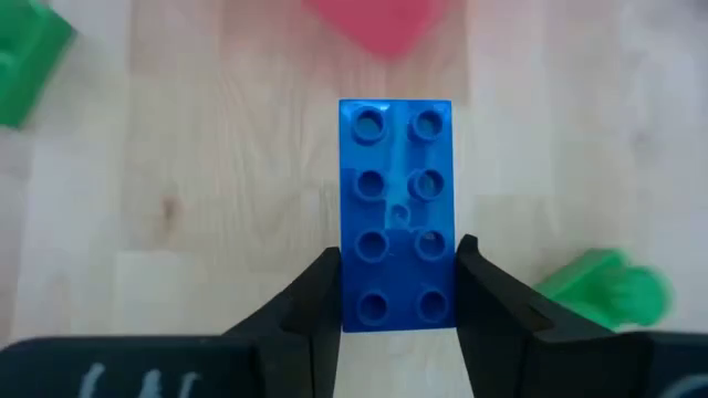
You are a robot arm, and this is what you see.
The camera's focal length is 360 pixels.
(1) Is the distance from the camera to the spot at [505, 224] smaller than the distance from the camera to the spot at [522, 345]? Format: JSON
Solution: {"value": false}
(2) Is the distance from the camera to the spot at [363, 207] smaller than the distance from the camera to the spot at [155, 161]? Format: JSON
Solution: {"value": true}
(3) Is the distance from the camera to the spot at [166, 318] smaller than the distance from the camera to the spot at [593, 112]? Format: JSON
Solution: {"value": true}
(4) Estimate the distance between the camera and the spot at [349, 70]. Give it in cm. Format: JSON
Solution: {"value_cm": 20.4}
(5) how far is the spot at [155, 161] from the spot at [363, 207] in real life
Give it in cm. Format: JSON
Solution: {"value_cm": 14.7}
